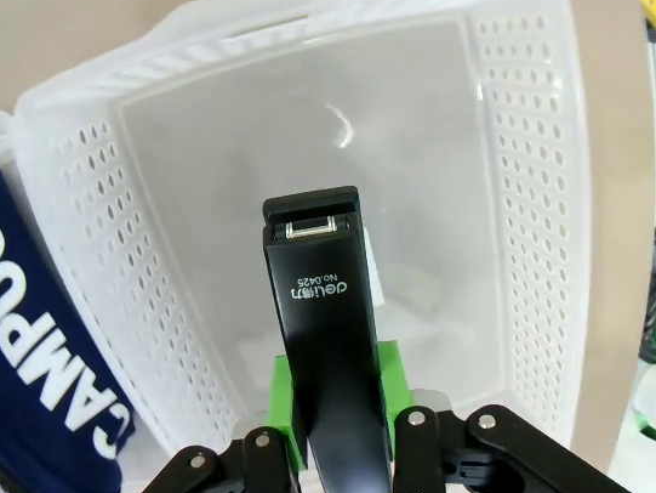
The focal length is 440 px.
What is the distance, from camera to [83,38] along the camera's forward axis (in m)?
0.182

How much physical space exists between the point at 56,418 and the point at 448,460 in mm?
208

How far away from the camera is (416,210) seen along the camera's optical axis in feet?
0.819

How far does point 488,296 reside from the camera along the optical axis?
0.904 ft

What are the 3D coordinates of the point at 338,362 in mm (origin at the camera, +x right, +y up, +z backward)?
(3, -35, -131)

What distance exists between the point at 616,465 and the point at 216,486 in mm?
705

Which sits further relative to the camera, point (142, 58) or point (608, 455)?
point (608, 455)

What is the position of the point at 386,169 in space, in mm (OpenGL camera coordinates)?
(32, 42, -238)

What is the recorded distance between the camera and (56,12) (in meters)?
0.173

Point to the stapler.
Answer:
[324, 328]

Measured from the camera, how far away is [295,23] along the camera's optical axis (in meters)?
0.163

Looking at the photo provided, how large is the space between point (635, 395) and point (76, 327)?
696 mm

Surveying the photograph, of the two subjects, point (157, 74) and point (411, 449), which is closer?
point (411, 449)

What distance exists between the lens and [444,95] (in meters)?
0.227

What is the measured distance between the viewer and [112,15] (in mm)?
182

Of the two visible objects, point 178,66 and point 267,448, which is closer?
point 267,448

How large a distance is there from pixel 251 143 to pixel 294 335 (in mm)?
123

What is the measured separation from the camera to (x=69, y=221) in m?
0.154
